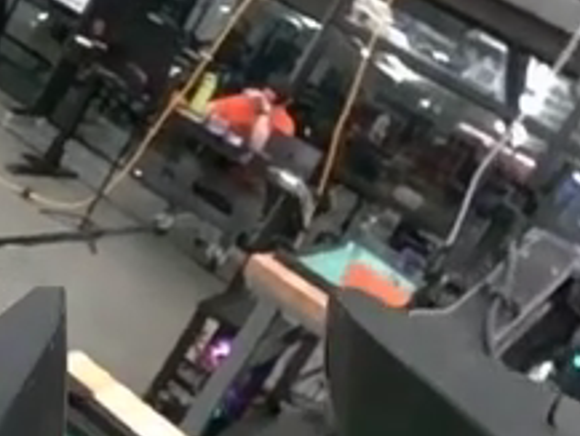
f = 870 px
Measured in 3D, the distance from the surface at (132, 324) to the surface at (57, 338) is 3.48 m.
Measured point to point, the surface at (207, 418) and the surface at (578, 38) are 3.32 m apart.
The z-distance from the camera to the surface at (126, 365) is 3.13 m.
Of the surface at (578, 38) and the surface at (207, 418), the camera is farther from the surface at (578, 38).
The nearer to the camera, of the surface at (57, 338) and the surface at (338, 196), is the surface at (57, 338).
